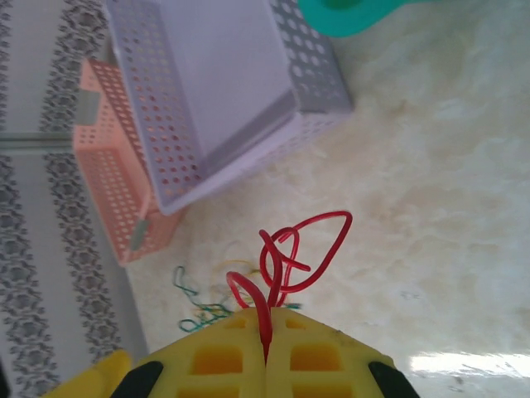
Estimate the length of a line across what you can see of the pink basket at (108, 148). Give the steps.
Real size: about 32.4 cm
Edges: (82, 73), (156, 250)
Size in pixels = sqrt((156 - 82)^2 + (250 - 73)^2) = 192 px
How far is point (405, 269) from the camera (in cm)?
27.0
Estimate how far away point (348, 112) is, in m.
0.275
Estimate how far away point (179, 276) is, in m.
0.573
